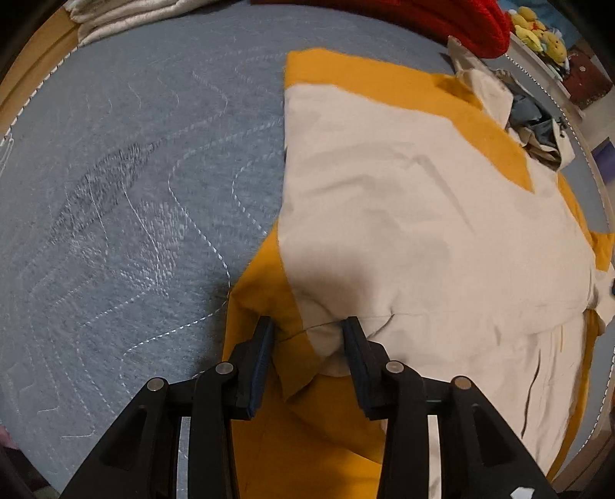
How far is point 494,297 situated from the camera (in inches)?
5.82

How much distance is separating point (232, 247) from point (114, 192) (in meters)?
0.125

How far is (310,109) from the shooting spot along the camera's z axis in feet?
0.494

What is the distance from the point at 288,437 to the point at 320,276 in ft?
0.335

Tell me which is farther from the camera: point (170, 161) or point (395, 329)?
point (170, 161)

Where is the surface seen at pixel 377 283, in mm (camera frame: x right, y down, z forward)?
(40, 13, 131)

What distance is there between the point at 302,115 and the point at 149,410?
0.622ft

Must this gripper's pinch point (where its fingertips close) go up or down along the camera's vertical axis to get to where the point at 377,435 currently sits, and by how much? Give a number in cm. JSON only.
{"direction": "down", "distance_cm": 5.9}

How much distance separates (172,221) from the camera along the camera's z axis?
0.480 feet

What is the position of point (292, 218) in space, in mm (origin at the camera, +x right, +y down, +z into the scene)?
(-9, -25, 139)

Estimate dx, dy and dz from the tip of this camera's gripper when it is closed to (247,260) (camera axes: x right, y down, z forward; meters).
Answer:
(-0.038, -0.035, 0.017)

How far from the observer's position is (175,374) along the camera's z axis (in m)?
0.125

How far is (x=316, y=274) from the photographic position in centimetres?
13.0

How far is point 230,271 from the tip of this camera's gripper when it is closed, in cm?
5.8

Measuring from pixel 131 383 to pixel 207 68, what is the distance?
12.37 inches

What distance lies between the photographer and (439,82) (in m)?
0.197

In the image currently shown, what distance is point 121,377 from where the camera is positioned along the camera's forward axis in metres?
0.117

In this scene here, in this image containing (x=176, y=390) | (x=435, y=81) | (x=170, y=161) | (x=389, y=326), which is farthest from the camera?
(x=435, y=81)

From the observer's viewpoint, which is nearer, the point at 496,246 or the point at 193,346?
the point at 193,346

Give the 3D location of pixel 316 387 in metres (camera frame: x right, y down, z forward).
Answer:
(0.005, 0.070, 0.117)

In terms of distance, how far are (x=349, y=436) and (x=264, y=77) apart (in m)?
0.303

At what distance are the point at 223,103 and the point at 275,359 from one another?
214 mm

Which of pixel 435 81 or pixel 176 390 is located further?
pixel 435 81

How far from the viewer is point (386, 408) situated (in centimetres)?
6.5

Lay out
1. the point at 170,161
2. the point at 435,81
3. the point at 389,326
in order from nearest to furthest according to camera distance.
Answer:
the point at 389,326, the point at 170,161, the point at 435,81

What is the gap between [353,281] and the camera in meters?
0.130

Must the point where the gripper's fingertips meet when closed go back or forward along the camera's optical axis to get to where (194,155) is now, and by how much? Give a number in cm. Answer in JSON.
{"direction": "forward", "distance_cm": 2.8}
